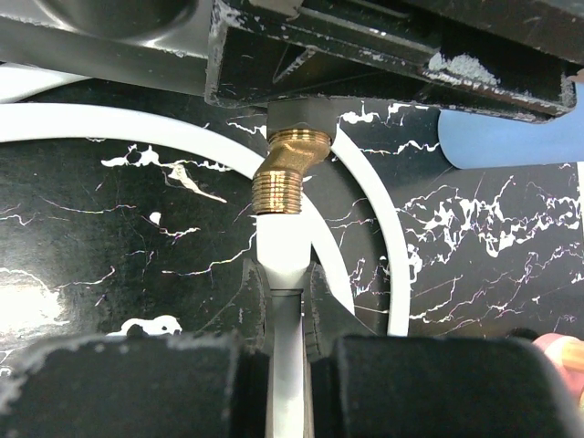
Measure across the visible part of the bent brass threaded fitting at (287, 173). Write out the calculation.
Physical span ≈ 3.5 cm
Edge pixels: (271, 212), (306, 129)
Apparent span = sqrt((306 - 271)^2 + (212 - 129)^2) = 90 px
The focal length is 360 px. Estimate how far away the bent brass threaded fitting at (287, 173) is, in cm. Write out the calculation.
Depth = focal length * physical span / apparent span = 360 * 3.5 / 90 = 14.0 cm
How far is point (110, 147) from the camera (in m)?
0.172
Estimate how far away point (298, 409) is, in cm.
13.9
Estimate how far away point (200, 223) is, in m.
0.194
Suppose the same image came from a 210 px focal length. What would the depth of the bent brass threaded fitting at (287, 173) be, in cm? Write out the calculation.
Depth = focal length * physical span / apparent span = 210 * 3.5 / 90 = 8.2 cm
